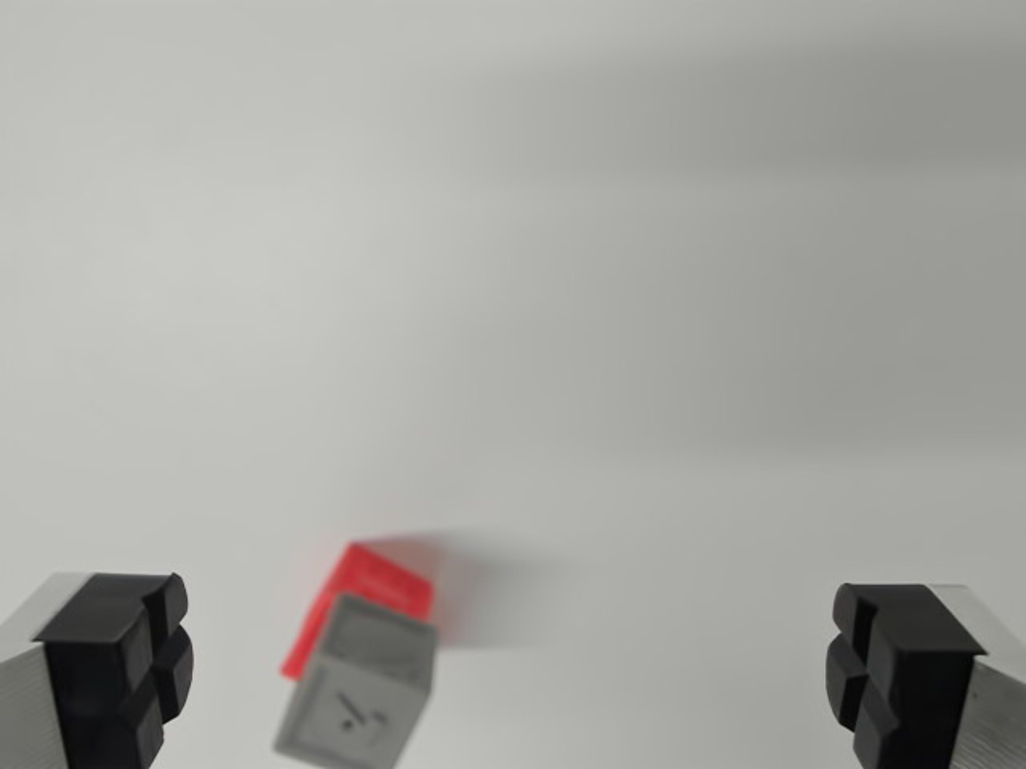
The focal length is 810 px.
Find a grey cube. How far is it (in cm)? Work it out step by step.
Location: (361, 696)
Opposite edges: (305, 669), (418, 714)
Size in pixels = √((418 - 305)² + (714 - 669)²) = 122 px
True size ≈ 5.3 cm
Distance = focal length × true size / size in pixels = 810 × 5.3 / 122 = 35.2 cm
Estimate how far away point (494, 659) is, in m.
0.473
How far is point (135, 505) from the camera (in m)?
0.448
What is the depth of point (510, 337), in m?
0.419
